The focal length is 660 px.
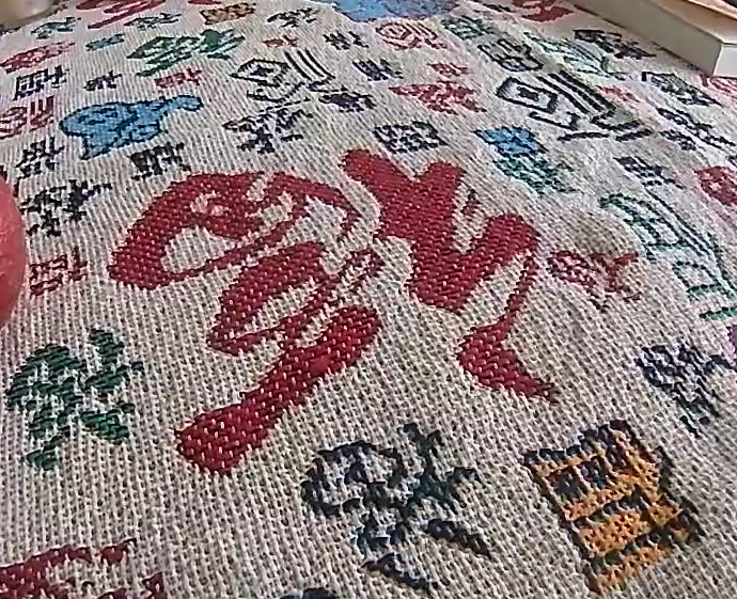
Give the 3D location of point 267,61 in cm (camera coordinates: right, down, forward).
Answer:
(-4.5, -11.6, 29.7)

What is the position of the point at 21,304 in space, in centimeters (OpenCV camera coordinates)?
(-9.8, -0.3, 17.0)

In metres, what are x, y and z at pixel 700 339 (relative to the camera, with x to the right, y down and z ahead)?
(0.090, 0.006, 0.164)

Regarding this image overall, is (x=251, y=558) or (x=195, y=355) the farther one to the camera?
(x=195, y=355)

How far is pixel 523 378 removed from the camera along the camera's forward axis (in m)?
0.151

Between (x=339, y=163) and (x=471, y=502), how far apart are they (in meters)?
0.134

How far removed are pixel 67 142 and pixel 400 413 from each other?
0.625ft

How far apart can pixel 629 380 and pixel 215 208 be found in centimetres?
13.1

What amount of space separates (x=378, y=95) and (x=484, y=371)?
0.156 meters

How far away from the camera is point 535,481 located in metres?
0.129

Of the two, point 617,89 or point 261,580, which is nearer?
point 261,580

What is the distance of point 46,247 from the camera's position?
191mm

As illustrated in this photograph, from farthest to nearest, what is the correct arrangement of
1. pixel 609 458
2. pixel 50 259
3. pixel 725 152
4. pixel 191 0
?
pixel 191 0 → pixel 725 152 → pixel 50 259 → pixel 609 458

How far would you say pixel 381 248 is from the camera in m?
0.187

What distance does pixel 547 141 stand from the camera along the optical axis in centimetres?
24.5

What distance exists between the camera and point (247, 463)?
0.131 meters

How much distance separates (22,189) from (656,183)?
231mm

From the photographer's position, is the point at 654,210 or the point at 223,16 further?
the point at 223,16

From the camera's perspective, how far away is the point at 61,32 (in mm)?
379

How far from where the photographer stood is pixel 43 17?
418 mm

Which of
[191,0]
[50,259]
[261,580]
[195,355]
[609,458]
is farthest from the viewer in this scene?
[191,0]

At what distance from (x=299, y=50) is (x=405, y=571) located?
262 mm

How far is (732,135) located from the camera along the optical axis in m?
0.276
